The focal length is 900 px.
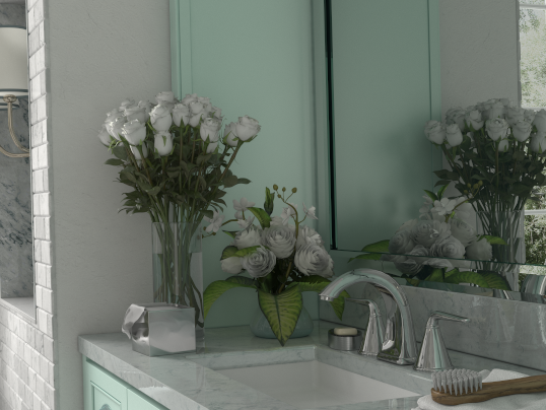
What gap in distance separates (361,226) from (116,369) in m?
0.79

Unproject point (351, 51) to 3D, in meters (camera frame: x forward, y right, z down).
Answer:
(2.50, 0.21, -0.42)

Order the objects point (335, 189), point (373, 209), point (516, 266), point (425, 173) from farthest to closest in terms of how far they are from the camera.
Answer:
point (335, 189) > point (373, 209) > point (425, 173) > point (516, 266)

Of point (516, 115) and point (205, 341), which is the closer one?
point (516, 115)

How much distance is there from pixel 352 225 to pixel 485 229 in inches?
22.2

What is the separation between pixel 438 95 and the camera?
214cm

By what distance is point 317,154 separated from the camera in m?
2.66

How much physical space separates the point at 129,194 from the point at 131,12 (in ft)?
1.80

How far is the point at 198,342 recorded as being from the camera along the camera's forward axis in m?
2.27

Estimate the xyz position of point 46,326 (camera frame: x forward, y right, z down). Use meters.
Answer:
(2.47, -0.63, 0.34)

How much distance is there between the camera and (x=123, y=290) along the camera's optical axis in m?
2.48

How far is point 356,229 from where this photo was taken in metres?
2.50

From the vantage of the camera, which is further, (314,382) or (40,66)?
(40,66)

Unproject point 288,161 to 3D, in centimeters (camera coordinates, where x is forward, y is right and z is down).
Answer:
(264, 4, -13)

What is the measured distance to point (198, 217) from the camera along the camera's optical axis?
234 centimetres

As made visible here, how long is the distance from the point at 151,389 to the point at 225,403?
0.98 ft

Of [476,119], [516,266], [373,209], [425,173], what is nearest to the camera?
[516,266]

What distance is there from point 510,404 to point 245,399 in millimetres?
456

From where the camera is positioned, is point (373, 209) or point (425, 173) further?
point (373, 209)

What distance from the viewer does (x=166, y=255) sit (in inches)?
88.6

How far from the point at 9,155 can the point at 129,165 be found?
0.95 metres

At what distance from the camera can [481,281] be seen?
6.56 ft

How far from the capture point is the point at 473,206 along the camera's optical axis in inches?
80.3
